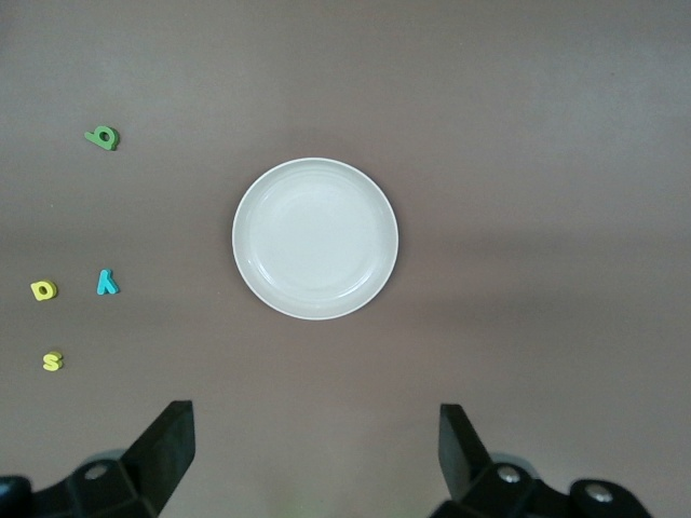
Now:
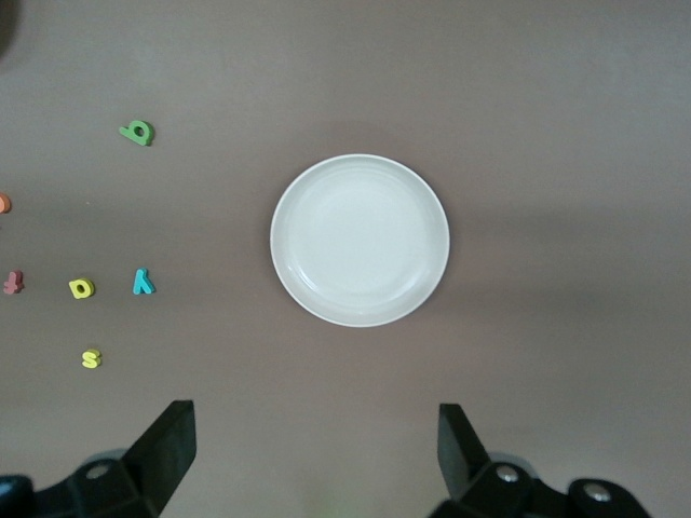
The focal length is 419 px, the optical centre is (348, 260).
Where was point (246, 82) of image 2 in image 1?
[208, 91]
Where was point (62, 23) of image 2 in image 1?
[27, 32]
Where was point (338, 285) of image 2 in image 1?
[297, 281]
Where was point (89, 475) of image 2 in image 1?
on the gripper
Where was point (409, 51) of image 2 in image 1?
[358, 65]
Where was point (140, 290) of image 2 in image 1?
[105, 291]
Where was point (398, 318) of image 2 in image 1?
[355, 312]
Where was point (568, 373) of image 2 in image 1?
[511, 359]
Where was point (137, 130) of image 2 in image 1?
[102, 135]
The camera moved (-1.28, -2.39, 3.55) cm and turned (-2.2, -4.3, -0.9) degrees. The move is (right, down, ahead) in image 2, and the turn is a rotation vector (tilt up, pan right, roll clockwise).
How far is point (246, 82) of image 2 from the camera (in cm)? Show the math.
Same point in image 1: (208, 91)
Lens distortion: small
Corrected for the turn = (208, 91) rotated by (2.2, 4.3, 0.9) degrees = (243, 74)
Disparity in y = 74 - 82 = -8 px, too small to triangulate
Estimated depth ≈ 44.4 cm
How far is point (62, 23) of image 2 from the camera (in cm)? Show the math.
Same point in image 1: (27, 32)
Lens distortion: small
Corrected for the turn = (27, 32) rotated by (2.2, 4.3, 0.9) degrees = (72, 19)
Disparity in x = 72 - 62 = 10 px
Pixels from centre = 72 - 348 = -276 px
Depth = (focal length × move right - pixels from centre × move ahead) / disparity = (419 × (-1.28) - (-276) × 3.55) / 10 = (-536.32 - (-979.8)) / 10 = 443.48 / 10 = 44.3 cm
